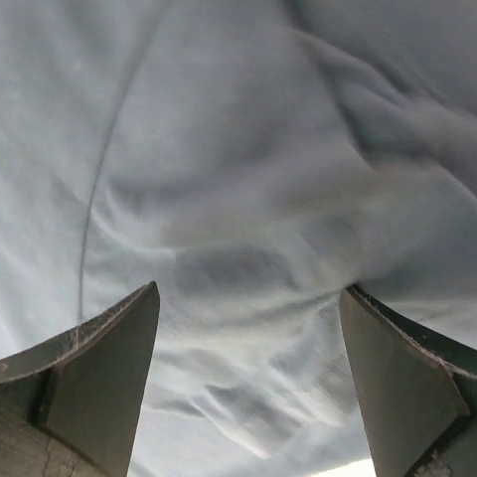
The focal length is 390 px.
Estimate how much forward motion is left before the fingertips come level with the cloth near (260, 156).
Around 0.02 m to go.
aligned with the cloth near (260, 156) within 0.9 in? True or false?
False.
